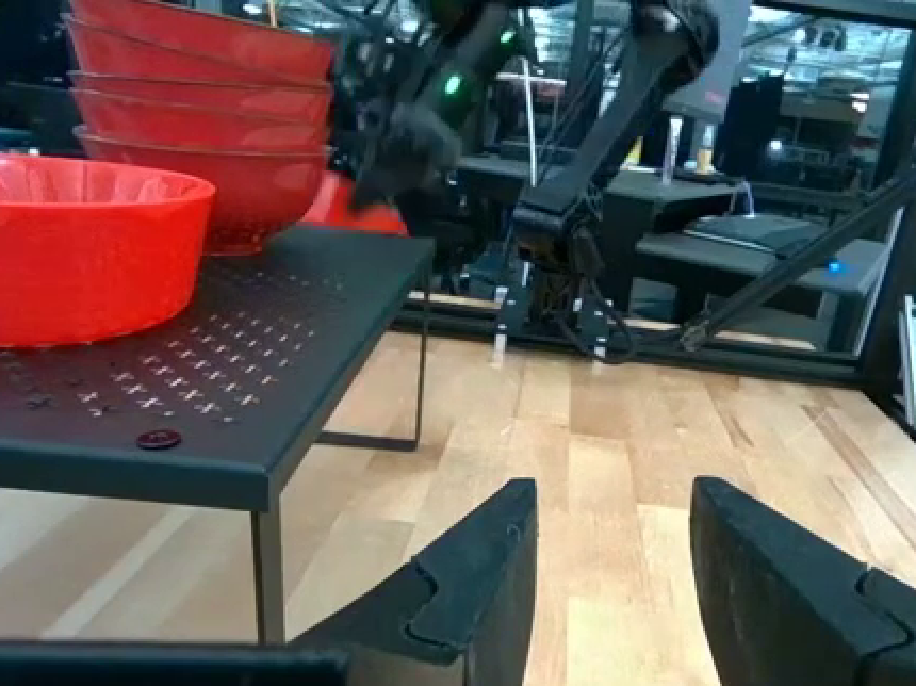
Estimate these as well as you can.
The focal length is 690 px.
[request] Suppose the arm on whichever side of the frame is closer handles the plain glossy red bowl near 295,103. Is that the right-side arm?
Options: no | yes
[reply] no
[request] If I add a logo on one half, which half keeps it off the part of the red mini bowl near 26,252, right or left?
Options: left | right
[reply] right
[request] In a selfie-style mirrored version of this photo, is the red mini bowl near 26,252 on the left side?
Options: yes | no
[reply] no
